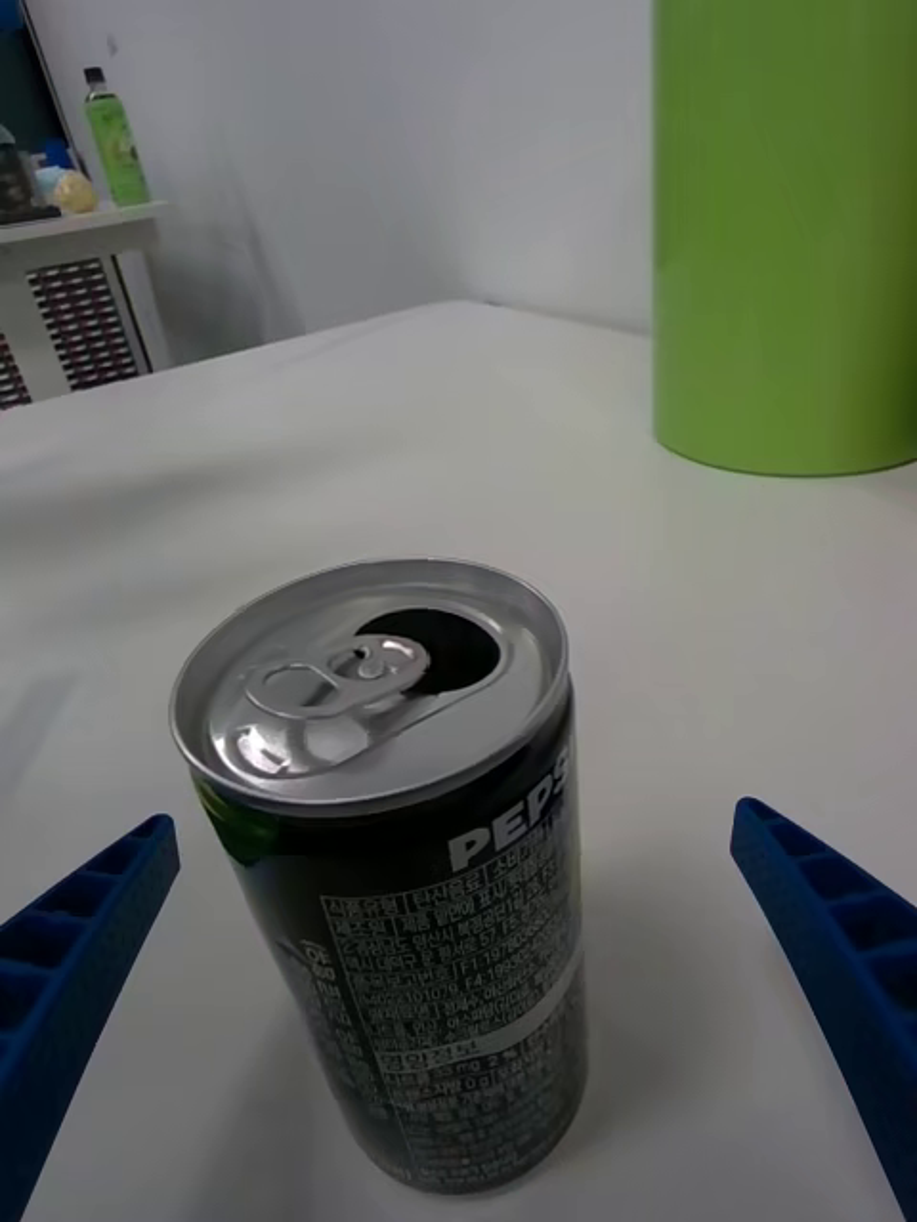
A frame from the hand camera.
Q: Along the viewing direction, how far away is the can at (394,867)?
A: The camera sees the can at (394,867) at a depth of 8 centimeters.
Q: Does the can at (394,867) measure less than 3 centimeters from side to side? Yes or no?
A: no
